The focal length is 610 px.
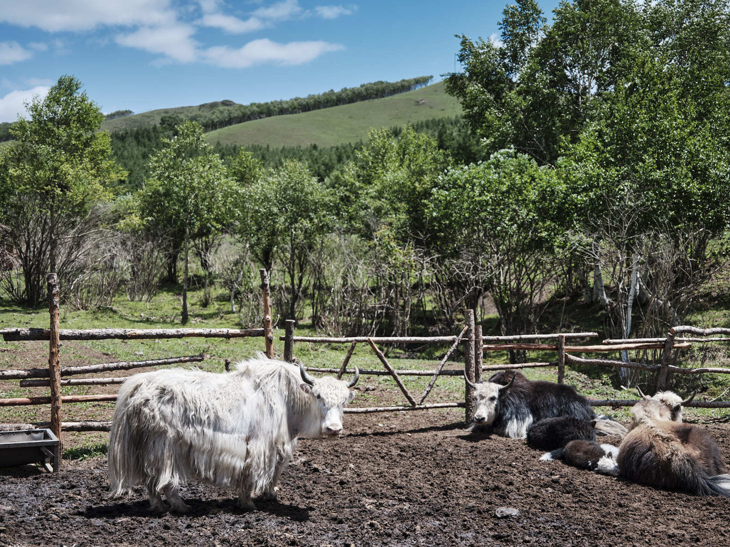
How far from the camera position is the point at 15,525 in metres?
4.27

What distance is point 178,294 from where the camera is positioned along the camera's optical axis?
25.3 m

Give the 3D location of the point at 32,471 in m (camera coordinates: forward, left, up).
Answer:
(5.56, 2.95, -1.76)

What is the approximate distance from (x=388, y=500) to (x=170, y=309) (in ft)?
57.9

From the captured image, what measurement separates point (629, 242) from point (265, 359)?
11.1m

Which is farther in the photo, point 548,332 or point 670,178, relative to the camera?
point 548,332

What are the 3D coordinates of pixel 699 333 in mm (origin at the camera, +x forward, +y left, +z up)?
(8429, -4748, -854)

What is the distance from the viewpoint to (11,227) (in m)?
19.8

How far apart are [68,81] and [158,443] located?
3005cm

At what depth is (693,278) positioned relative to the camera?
12.3 m

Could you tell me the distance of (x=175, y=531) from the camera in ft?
14.2

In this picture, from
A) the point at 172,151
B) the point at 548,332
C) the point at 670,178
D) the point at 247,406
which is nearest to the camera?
the point at 247,406

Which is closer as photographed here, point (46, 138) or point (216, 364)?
point (216, 364)

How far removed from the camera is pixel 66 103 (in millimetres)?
29579

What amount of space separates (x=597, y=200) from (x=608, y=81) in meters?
7.85

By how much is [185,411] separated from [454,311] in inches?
484

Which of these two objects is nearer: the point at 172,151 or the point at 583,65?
the point at 583,65

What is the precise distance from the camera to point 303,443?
6700 mm

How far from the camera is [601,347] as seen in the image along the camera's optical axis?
846cm

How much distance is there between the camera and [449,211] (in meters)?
15.8

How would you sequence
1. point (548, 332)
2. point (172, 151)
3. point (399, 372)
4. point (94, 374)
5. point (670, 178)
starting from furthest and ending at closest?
point (172, 151) > point (548, 332) > point (670, 178) > point (94, 374) > point (399, 372)

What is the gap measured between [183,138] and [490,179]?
1769 cm

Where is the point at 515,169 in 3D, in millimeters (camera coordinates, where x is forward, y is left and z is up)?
(15790, -3962, 2737)
